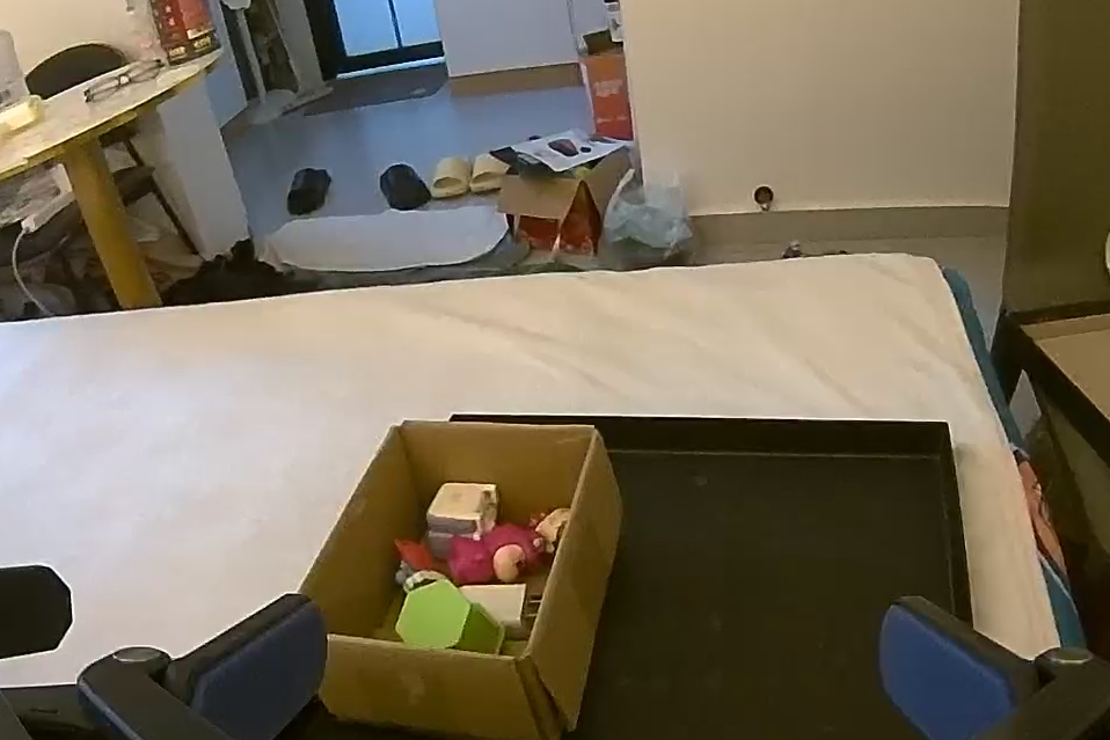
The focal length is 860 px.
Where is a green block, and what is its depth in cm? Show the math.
Location: (437, 615)
Opposite edges: (401, 612), (493, 619)
Size in pixels = sqrt((493 - 401)^2 + (619 - 612)^2) = 92 px
Physical size ≈ 5.6 cm
Depth = focal length * physical size / size in pixels = 860 * 5.6 / 92 = 52.3 cm
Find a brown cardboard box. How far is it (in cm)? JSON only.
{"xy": [515, 700], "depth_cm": 43.6}
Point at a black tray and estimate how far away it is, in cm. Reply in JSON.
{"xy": [734, 704], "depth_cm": 49.6}
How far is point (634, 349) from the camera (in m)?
0.82
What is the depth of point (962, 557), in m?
0.53
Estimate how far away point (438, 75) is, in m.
3.16
